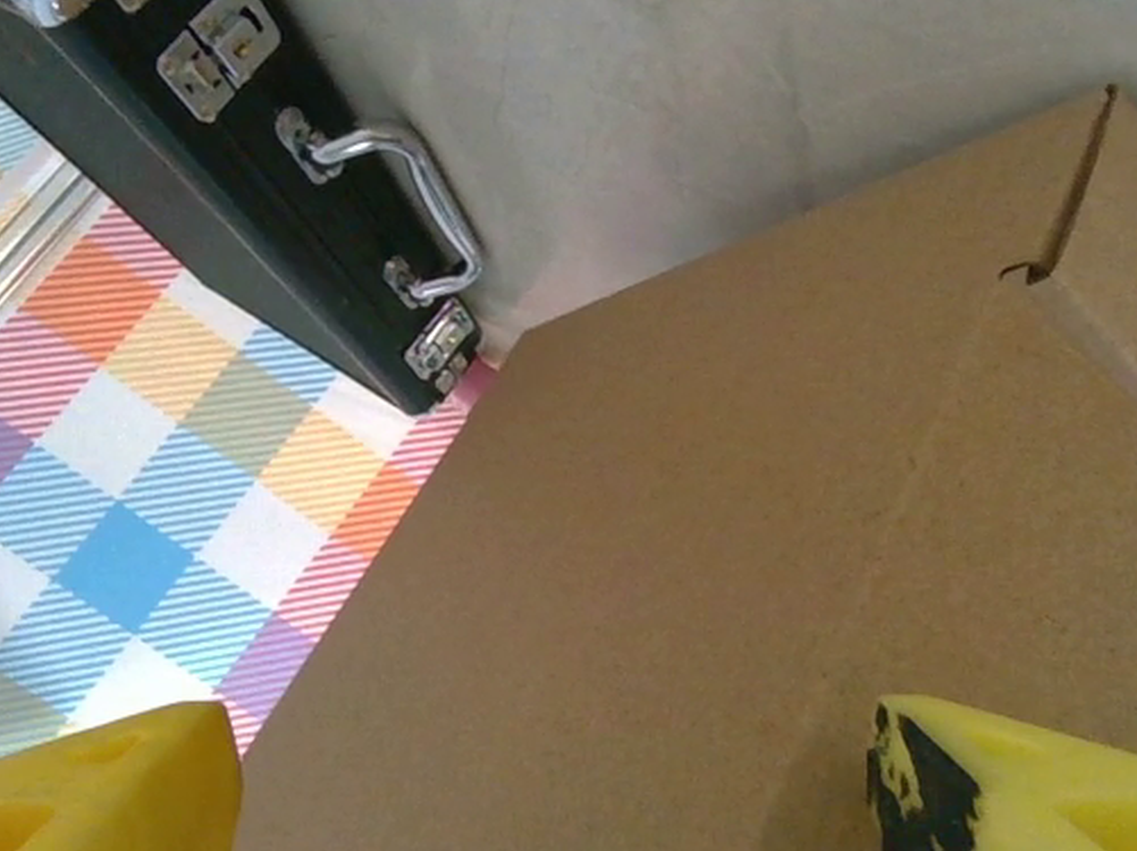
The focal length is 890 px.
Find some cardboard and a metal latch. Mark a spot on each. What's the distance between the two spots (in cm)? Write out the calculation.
Cardboard: pixel (924, 441), depth: about 11.7 cm
Metal latch: pixel (230, 37), depth: about 28.0 cm
Difference across the image: about 19.1 cm
Depth difference = 28.0 - 11.7 = 16.3 cm
Total distance = sqrt(difference across the image^2 + depth difference^2) = sqrt(19.1^2 + 16.3^2) = 25.1 cm
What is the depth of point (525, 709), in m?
0.147
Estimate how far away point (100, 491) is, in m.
0.808
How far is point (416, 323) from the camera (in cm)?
43.6
